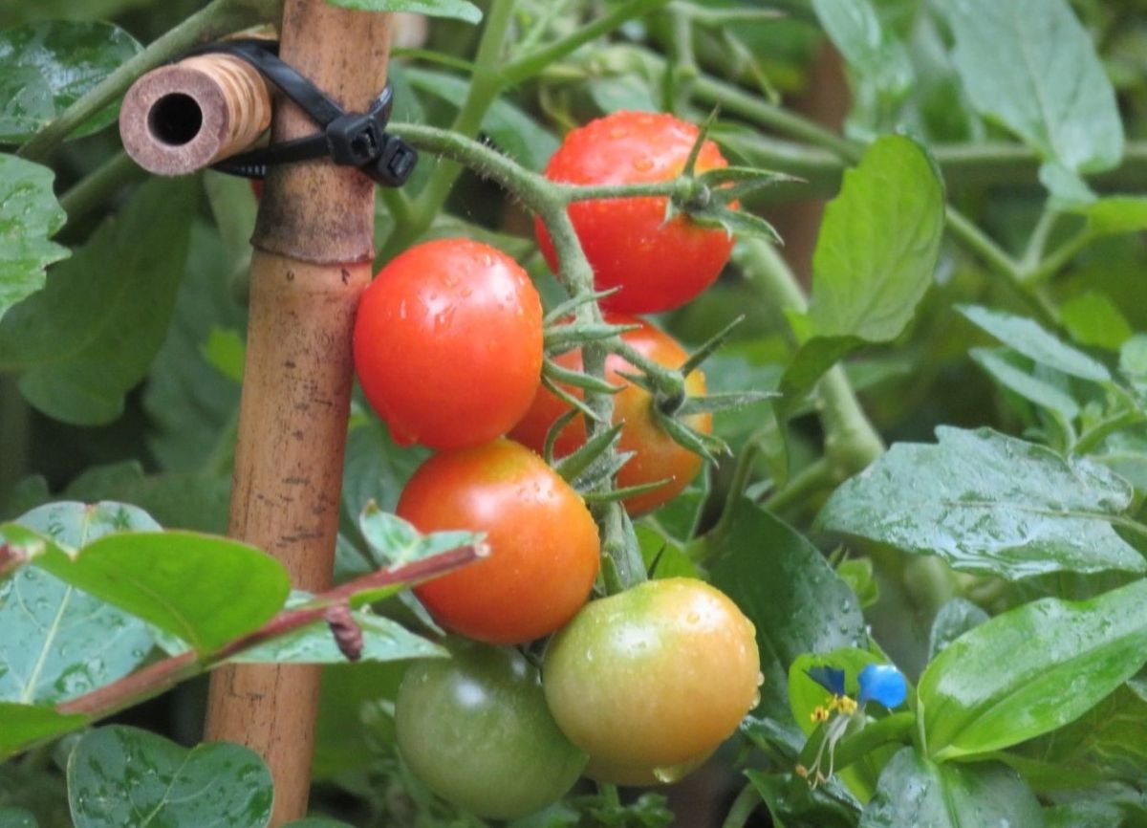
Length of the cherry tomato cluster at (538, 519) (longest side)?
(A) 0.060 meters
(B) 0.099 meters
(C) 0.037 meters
B

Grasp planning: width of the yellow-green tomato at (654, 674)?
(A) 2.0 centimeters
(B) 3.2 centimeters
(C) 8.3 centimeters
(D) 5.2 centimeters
B

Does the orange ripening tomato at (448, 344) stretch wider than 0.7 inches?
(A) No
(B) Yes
B

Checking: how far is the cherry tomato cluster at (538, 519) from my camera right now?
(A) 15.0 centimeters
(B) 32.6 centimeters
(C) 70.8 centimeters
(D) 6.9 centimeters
B

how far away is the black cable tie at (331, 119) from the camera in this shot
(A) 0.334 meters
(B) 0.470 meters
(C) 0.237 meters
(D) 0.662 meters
A

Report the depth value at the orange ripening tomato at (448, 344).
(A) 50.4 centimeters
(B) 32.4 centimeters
B

